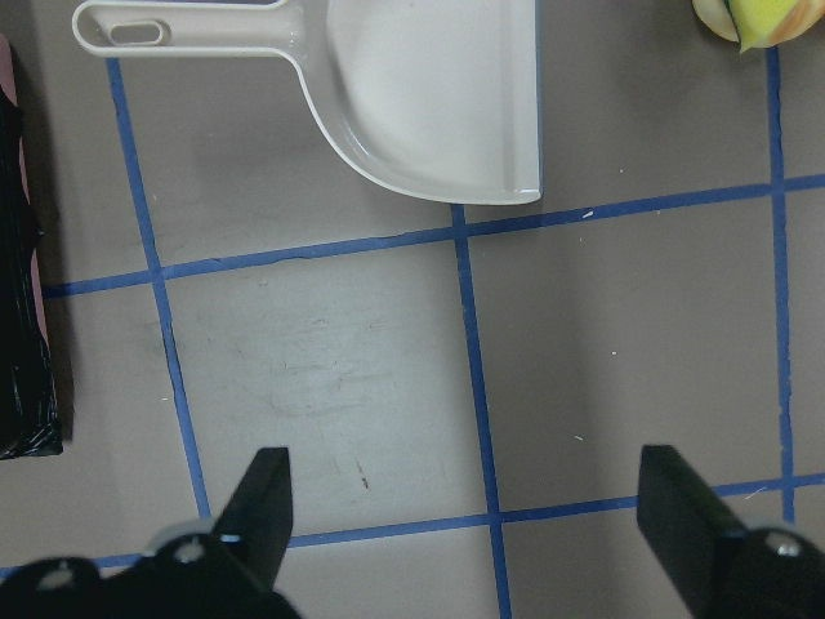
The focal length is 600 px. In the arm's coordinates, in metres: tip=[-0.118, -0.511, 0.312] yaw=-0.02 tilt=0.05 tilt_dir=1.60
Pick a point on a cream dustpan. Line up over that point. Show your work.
Cream dustpan: pixel (426, 92)
Going straight down, the gripper lands at: (448, 296)
Gap right in the picture ≈ -0.015 m
Gap up in the picture ≈ 0.151 m
Picture right, in the arm's axes = (cos(yaw), sin(yaw)) = (cos(-0.02), sin(-0.02)) = (1.000, -0.020)
Picture up, in the arm's axes = (-sin(yaw), cos(yaw)) = (0.020, 1.000)
Move = gap right × picture right + gap up × picture up = -0.015 × (1.000, -0.020) + 0.151 × (0.020, 1.000) = (-0.012, 0.151) m
Goal = tip + move = (-0.118, -0.511) + (-0.012, 0.151) = (-0.130, -0.360) m
Length of the move = √((-0.012)² + 0.151²) = 0.151 m
Lined up before the move (within 0.02 m)? 0.151 ≥ 0.02, so no
